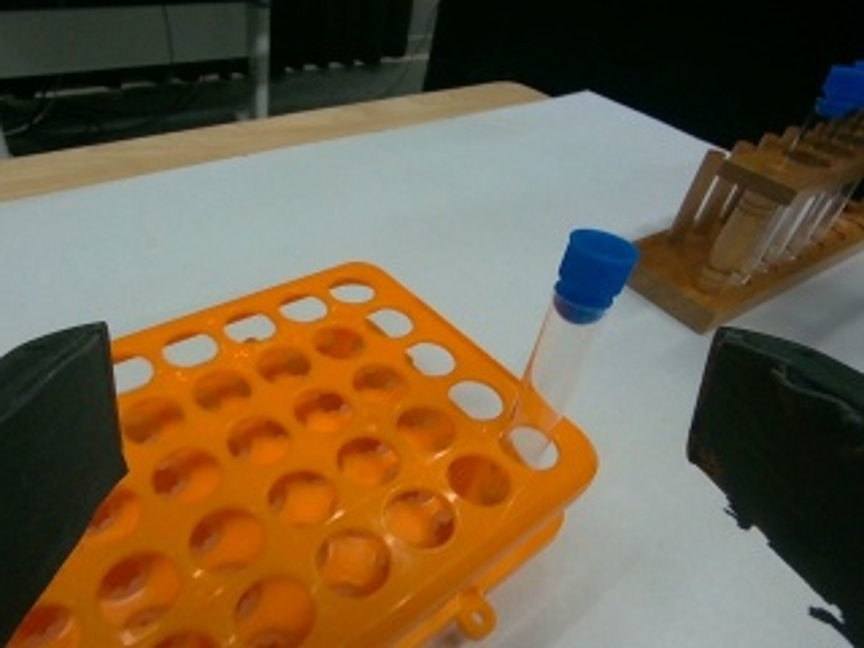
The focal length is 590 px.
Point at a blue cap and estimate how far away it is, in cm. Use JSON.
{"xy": [600, 257], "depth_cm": 13.4}
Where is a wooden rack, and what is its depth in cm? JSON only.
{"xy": [743, 247], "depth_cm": 29.7}
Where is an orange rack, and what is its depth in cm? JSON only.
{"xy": [317, 519], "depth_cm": 15.7}
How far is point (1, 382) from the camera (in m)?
0.068
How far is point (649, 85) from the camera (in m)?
1.023
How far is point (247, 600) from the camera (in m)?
0.137
